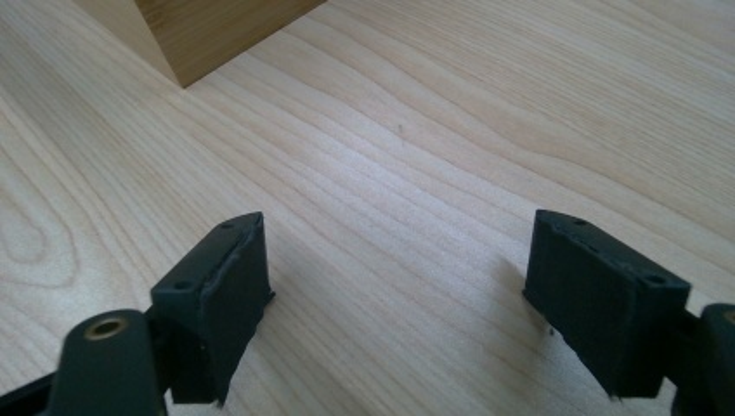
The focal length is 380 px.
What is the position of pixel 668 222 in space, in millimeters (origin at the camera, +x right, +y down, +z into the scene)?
(91, 5, 113)

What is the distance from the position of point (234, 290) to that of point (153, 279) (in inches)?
1.99

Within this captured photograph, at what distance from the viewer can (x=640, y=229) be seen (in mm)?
112

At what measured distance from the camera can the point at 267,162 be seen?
0.125 metres

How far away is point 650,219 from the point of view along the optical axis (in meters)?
0.114

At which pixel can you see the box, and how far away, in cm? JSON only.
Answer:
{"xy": [208, 30], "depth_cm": 13.5}

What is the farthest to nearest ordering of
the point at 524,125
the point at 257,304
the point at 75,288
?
the point at 524,125, the point at 75,288, the point at 257,304

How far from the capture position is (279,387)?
0.299 ft

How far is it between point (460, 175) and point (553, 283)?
0.051m

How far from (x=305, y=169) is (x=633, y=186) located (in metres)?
0.106

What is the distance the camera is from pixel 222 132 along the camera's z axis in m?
0.131

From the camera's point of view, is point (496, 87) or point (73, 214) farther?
point (496, 87)

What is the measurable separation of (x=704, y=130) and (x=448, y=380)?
127mm

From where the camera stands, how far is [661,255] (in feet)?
0.355

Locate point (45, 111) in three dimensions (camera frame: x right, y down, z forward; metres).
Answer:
(-0.117, -0.035, 0.136)

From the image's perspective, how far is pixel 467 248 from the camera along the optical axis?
0.109 meters

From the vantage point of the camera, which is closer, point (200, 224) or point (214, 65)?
point (200, 224)

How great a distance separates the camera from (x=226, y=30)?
14.0 cm
